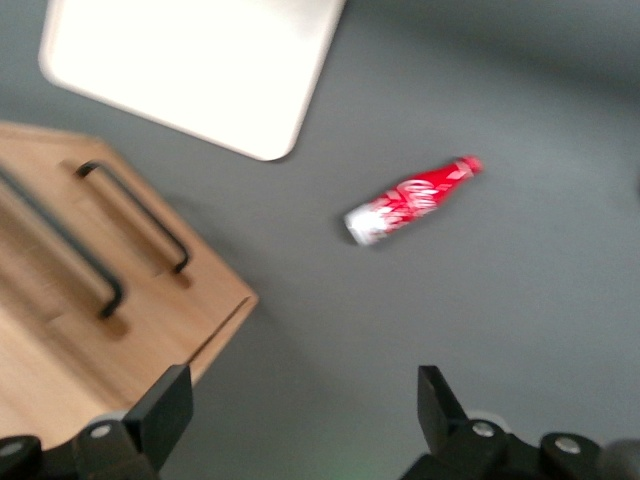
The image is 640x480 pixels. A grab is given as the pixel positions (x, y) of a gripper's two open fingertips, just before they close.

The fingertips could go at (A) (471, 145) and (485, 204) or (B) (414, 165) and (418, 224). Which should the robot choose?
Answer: B

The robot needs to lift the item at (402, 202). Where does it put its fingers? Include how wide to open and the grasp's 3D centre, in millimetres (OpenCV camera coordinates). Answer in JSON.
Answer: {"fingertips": [[403, 173], [426, 217]], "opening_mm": 71, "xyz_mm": [128, -63, 543]}

